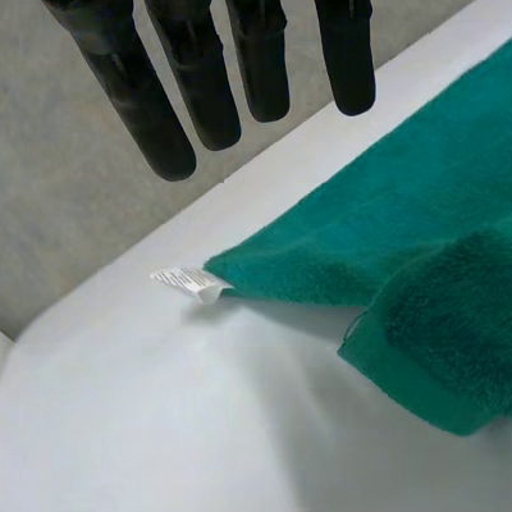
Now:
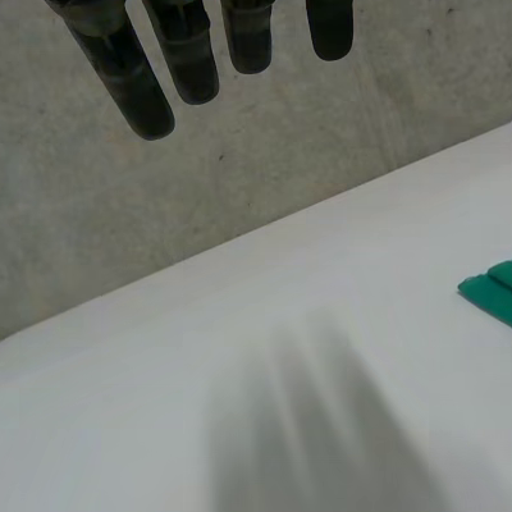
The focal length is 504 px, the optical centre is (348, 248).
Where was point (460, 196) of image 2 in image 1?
[435, 87]
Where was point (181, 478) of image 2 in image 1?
[249, 374]
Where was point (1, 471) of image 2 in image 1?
[83, 415]
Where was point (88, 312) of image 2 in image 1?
[107, 277]
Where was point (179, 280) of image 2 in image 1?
[186, 228]
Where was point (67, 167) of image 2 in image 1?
[46, 141]
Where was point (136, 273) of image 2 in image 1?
[140, 232]
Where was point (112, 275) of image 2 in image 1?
[118, 239]
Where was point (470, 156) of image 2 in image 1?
[436, 49]
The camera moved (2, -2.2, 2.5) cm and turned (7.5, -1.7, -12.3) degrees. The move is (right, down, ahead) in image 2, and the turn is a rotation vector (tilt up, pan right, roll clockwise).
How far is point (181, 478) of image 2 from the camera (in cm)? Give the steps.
Match in image 1: (249, 374)
Lens distortion: small
Without the rotation = (249, 374) rotated by (-7.5, 1.7, 12.3) degrees = (228, 422)
Parallax in y = 422 - 478 = -56 px
Pixels from centre = 422 - 248 = 174 px
Depth = (focal length · move down - pixels from centre · move ahead) / parallax = (504 · (-2.2) - 174 · 2.5) / (-56) = (-1108.8 - 435) / (-56) = -1543.8 / (-56) = 27.6 cm
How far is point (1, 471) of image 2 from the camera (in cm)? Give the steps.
Match in image 1: (83, 415)
Lens distortion: small
Without the rotation = (83, 415) rotated by (-7.5, 1.7, 12.3) degrees = (53, 426)
Parallax in x = 53 - 1 = 52 px
Pixels from centre = 53 - 348 = -295 px
Depth = (focal length · move right - pixels from centre · move ahead) / parallax = (504 · 2 - (-295) · 2.5) / 52 = (1008 - (-737.5)) / 52 = 1745.5 / 52 = 33.6 cm
